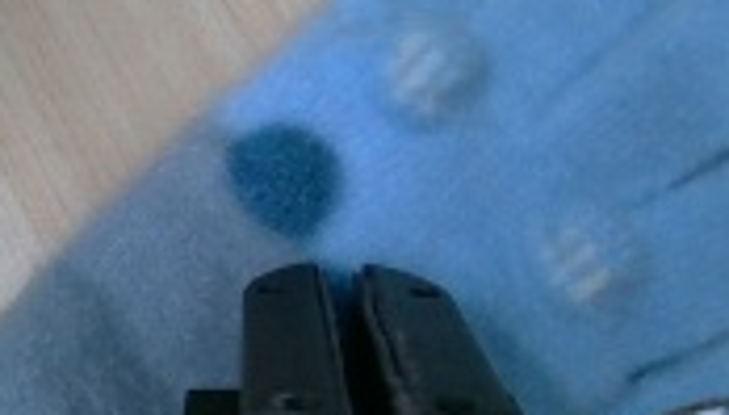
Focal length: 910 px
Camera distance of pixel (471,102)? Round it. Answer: 10 centimeters
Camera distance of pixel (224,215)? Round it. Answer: 10 centimeters
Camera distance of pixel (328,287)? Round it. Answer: 9 centimeters
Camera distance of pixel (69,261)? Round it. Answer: 12 centimeters
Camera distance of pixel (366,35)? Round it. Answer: 10 centimeters
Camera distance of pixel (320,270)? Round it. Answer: 10 centimeters
